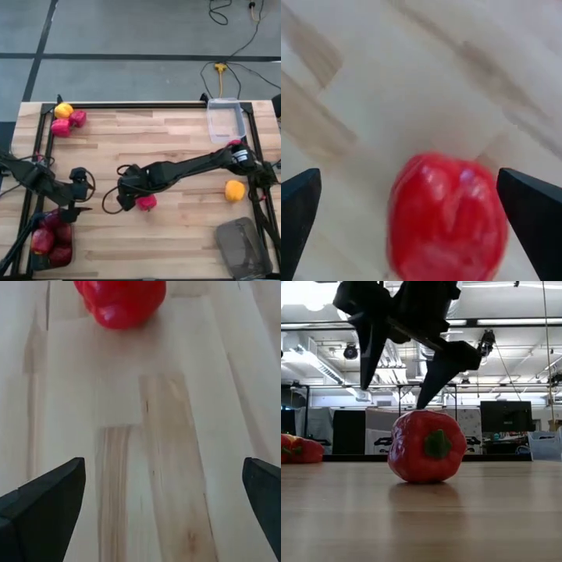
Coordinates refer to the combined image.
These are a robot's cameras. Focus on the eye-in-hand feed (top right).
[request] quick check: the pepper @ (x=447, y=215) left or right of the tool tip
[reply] right
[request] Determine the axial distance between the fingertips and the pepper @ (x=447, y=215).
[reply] 16 millimetres
